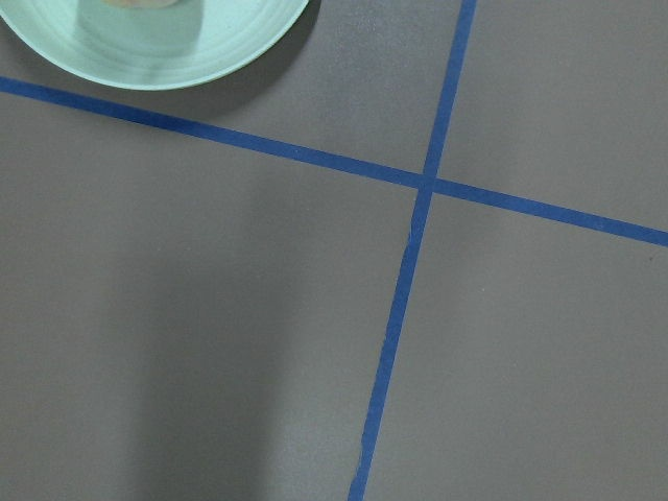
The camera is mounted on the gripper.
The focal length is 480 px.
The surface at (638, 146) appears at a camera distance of 336 millimetres.
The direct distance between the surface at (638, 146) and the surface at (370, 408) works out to 261 millimetres.
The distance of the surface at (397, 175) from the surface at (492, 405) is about 171 millimetres.
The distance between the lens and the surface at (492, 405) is 331 millimetres.
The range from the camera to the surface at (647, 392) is 334 millimetres.
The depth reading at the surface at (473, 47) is 333 millimetres.
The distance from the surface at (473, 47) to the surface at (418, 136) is 73 millimetres.
